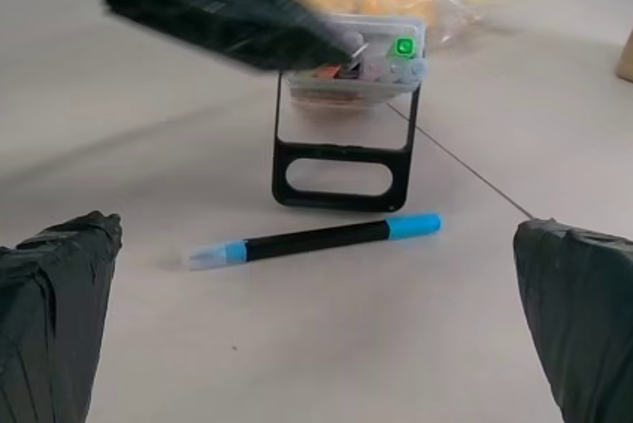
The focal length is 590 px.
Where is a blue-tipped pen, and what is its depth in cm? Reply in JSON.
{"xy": [312, 241], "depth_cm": 31.9}
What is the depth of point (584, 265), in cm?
8.0
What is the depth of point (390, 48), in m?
0.294
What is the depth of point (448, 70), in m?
0.468
